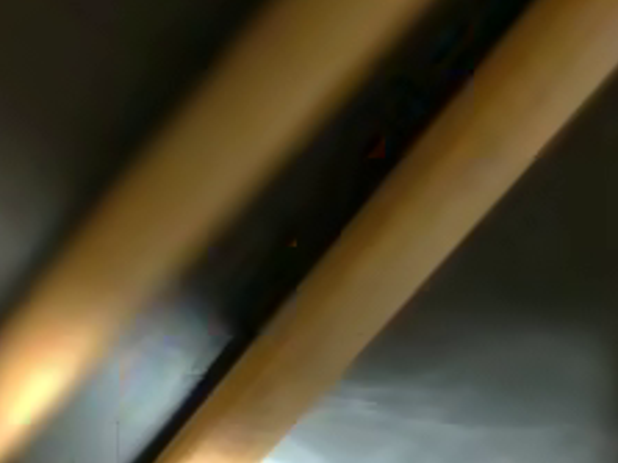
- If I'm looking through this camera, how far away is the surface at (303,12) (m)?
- 0.071 m
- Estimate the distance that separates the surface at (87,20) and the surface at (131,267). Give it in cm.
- 2.1 cm
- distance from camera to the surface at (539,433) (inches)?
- 3.4 in
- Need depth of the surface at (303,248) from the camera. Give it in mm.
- 80 mm
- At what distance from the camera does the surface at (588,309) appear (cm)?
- 8.1 cm
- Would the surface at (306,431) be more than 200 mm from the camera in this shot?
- no
